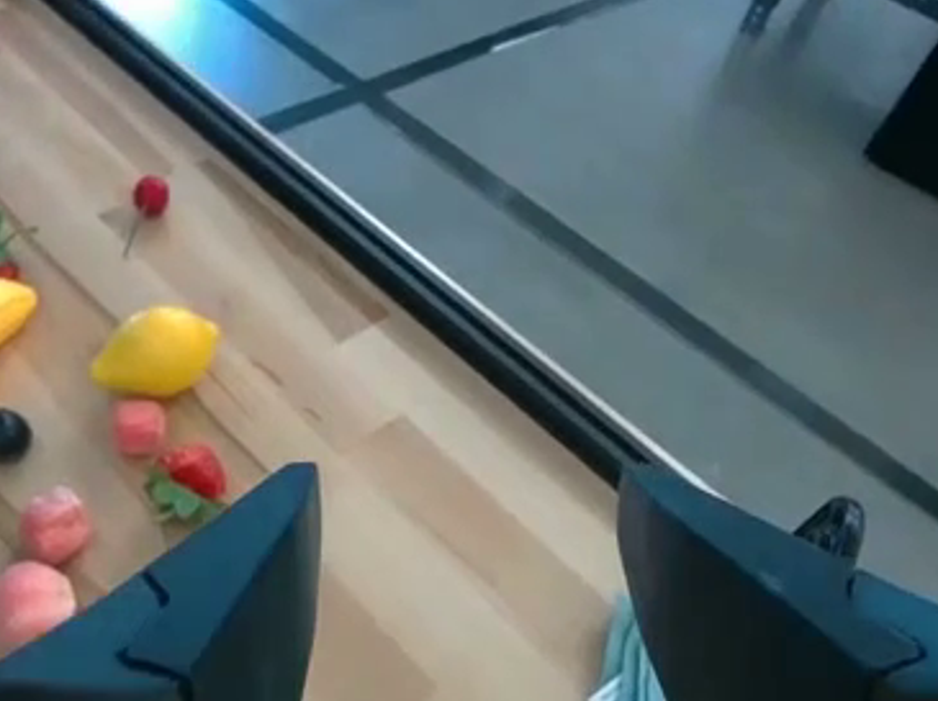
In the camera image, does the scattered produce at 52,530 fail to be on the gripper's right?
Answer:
yes
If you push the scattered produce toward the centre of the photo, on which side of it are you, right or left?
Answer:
left
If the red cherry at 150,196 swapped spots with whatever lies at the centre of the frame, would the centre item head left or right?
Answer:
left
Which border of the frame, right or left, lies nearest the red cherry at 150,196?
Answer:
left
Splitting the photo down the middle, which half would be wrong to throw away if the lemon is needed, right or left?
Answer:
left
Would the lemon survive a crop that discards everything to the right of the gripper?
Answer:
yes
